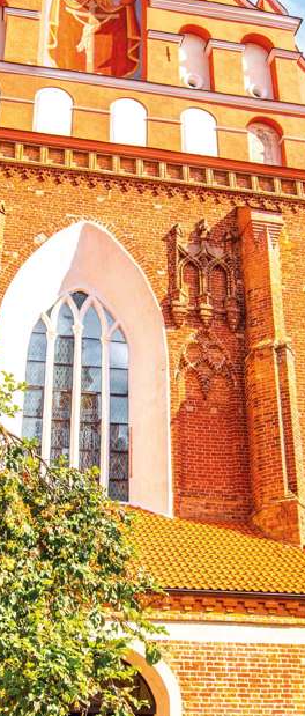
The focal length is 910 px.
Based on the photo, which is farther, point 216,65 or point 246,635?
point 216,65

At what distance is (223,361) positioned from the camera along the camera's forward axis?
1332 cm

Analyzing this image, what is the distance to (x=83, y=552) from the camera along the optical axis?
6.71 metres

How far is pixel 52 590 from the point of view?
6.51 metres

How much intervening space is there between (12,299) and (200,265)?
9.52 feet

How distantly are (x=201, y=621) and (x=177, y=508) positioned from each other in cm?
245

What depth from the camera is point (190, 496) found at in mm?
12327

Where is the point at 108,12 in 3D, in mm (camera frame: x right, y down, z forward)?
(-824, -6401, 16820)

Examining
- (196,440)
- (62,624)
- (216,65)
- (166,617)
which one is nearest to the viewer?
(62,624)

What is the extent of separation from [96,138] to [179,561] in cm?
734

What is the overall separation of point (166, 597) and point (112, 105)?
28.8 ft

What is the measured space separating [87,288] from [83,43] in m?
5.18

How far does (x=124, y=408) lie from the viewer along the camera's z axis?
1331cm

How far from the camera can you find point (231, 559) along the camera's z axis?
10.8 m

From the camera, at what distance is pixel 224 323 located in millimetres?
13634

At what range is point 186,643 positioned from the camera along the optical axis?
32.2 ft

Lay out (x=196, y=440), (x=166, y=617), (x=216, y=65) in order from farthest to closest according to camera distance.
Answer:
(x=216, y=65) → (x=196, y=440) → (x=166, y=617)

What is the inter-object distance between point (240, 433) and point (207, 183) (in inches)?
168

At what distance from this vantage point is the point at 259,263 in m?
13.8

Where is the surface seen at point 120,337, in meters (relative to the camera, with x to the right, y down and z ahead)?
(-0.48, -0.32, 13.85)

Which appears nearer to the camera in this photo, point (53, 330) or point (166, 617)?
point (166, 617)

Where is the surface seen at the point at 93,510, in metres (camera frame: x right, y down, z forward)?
(-0.45, 1.14, 6.85)

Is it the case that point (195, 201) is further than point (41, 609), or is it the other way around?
point (195, 201)
